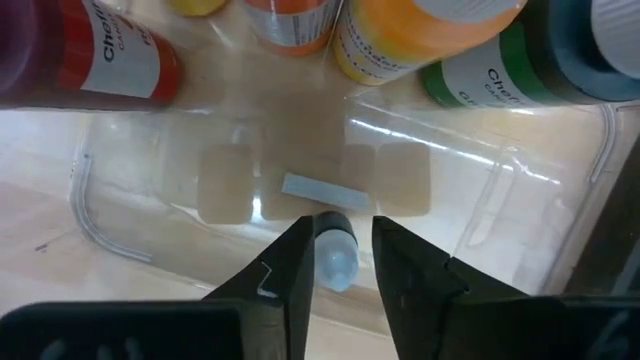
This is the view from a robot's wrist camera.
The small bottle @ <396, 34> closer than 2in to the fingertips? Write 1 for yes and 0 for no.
0
